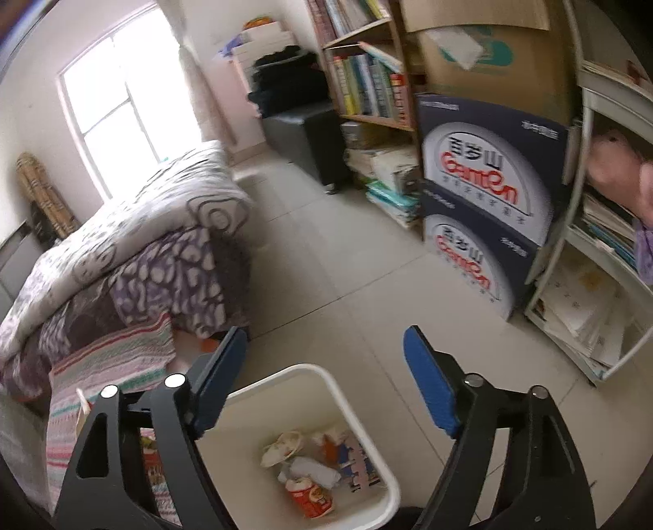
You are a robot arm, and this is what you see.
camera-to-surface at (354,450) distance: 38.0 cm
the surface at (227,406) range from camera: 27.5 cm
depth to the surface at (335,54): 68.0 cm
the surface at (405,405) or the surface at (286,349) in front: The surface at (405,405)
